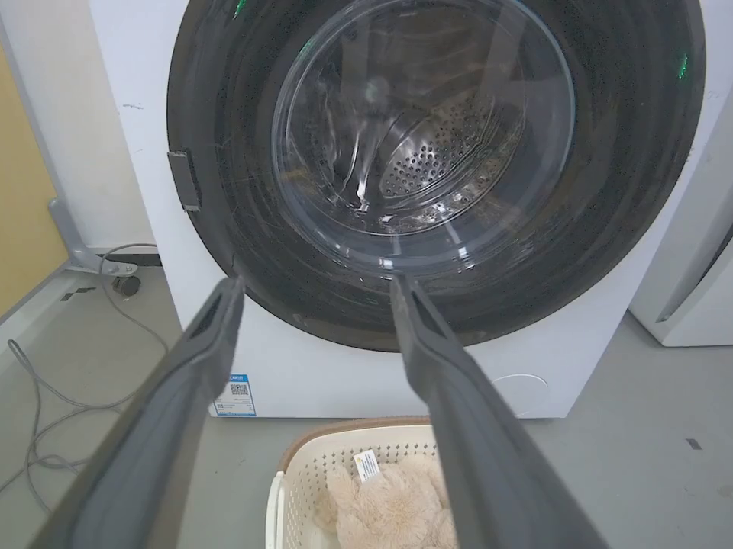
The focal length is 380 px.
- the spot at pixel <310, 194> distance from lens: 0.439 m
- the spot at pixel <705, 490> depth (from camera): 0.597 m
- camera depth of the spot at pixel <363, 515>: 0.438 m
- the spot at pixel <728, 359> range from camera: 0.820 m
- farther of the spot at pixel <492, 97> and the spot at pixel <14, 435>: The spot at pixel <14, 435>
- the spot at pixel <589, 461> depth estimate: 0.633 m
- Euclidean distance the spot at pixel <705, 490> to the spot at pixel <492, 97>: 0.673 m
- the spot at pixel <14, 435> to the spot at pixel <363, 515> dist: 0.666 m
